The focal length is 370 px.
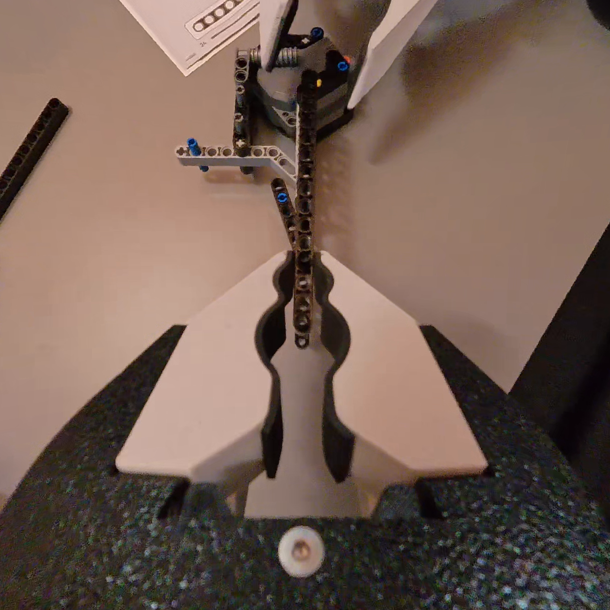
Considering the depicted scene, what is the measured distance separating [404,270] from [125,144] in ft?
0.605

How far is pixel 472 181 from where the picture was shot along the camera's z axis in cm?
22.4

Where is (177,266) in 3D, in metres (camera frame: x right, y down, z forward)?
(-0.075, -0.023, 0.219)

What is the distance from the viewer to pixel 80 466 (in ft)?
0.212

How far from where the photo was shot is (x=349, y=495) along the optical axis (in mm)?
213

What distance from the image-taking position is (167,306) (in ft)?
0.714

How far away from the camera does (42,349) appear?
0.215 m

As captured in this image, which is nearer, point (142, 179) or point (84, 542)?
point (84, 542)

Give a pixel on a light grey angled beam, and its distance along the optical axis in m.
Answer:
[230,154], 0.198 m

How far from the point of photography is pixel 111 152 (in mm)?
222

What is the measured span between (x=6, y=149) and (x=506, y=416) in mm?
288

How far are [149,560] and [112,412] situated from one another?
3.2cm

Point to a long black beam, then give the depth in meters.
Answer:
[306,187], 0.159 meters

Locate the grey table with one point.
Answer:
[100, 283]

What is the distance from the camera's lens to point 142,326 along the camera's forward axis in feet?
0.712

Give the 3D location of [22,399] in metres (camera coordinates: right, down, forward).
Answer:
(-0.160, 0.053, 0.213)

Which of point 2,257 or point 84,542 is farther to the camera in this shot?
point 2,257

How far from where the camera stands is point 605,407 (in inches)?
8.08

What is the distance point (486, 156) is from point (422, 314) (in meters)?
0.105
